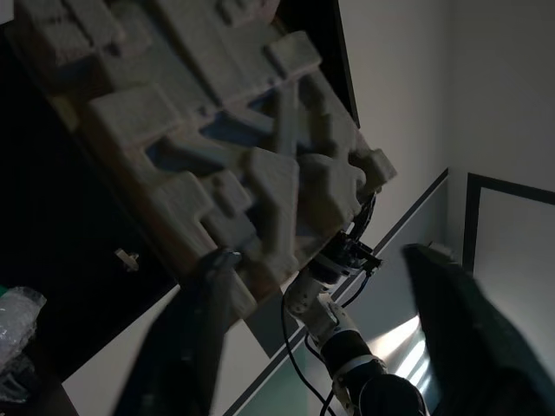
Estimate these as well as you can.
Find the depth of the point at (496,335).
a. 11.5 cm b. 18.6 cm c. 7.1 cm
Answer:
c.
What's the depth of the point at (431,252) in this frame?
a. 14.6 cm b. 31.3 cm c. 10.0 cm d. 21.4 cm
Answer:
c.
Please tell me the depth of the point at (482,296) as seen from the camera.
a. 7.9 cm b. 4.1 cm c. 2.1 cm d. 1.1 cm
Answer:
a.
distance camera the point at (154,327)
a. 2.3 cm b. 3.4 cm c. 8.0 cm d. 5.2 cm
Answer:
c.
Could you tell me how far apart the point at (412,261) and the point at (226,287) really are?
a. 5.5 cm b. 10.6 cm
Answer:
a.
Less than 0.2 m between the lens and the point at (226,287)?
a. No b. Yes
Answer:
b.
